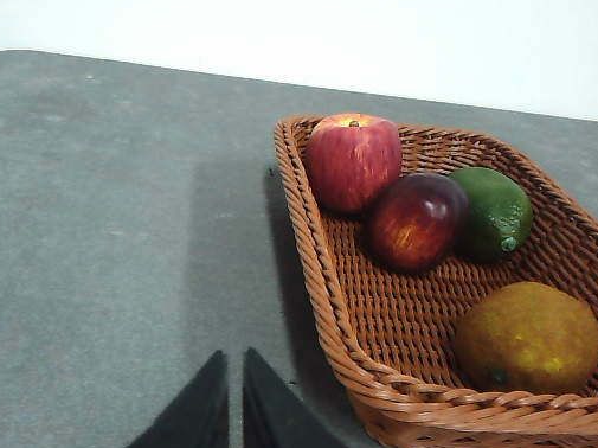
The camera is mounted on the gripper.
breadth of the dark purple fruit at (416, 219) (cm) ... 6.8
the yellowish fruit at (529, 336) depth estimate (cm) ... 25.1
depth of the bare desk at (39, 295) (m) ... 0.312
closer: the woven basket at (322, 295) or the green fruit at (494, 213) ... woven basket
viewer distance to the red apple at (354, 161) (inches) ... 14.6
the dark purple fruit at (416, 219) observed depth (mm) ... 328
